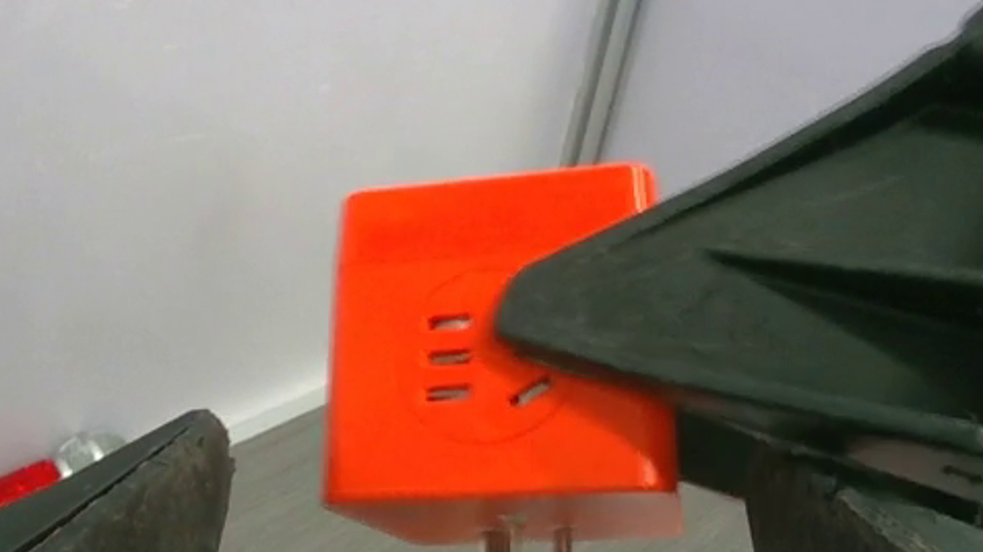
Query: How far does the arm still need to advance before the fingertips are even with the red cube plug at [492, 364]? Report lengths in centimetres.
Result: 1.0
